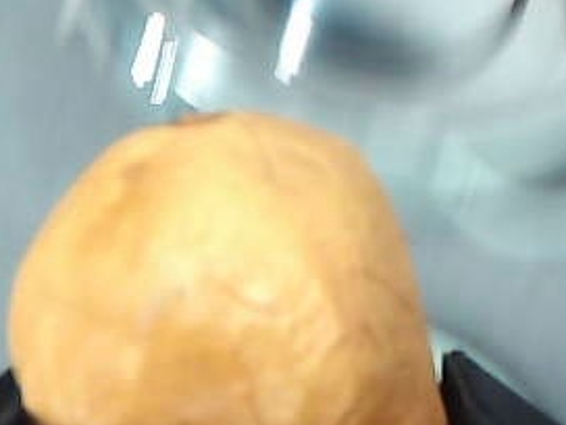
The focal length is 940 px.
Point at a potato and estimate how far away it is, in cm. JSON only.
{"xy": [238, 392], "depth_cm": 9.5}
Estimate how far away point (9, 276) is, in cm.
44.0
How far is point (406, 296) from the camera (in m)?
0.108
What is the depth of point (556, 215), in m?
0.431
